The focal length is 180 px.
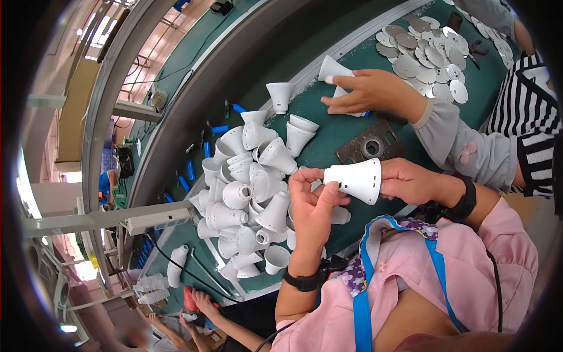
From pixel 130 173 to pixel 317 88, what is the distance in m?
1.24

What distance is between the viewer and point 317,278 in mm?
264

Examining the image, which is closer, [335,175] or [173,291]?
[335,175]

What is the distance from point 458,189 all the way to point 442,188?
0.04 m

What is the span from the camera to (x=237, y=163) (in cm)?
40.4

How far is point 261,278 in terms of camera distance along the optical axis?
45.6cm

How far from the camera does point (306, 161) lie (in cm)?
40.6

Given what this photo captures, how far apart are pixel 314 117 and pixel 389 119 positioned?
16.9 centimetres

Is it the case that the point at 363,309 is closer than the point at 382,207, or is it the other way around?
the point at 363,309

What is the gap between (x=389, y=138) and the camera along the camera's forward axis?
1.083ft

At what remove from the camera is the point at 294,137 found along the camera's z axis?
366 mm

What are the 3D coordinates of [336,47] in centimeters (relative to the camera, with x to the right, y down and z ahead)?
(11.5, -32.8, 36.5)

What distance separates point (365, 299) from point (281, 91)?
0.41 m

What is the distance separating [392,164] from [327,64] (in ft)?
0.84

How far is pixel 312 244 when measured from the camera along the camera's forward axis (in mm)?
240

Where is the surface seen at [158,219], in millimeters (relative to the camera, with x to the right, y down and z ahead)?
(-387, 127, 405)

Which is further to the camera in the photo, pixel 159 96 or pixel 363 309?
pixel 159 96

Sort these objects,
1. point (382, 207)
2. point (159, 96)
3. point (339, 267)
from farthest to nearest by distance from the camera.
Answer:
point (159, 96)
point (382, 207)
point (339, 267)

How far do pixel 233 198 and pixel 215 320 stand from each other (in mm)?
524

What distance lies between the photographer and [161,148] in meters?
0.55

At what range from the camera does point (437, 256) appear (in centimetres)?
13.6

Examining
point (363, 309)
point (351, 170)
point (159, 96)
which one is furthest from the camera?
point (159, 96)

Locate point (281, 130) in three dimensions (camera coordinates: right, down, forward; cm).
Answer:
(-2.5, -11.2, 43.1)
